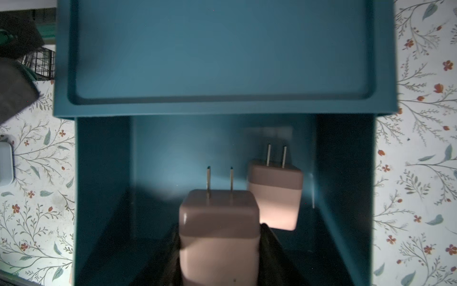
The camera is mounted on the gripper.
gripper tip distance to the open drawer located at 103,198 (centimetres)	11.2
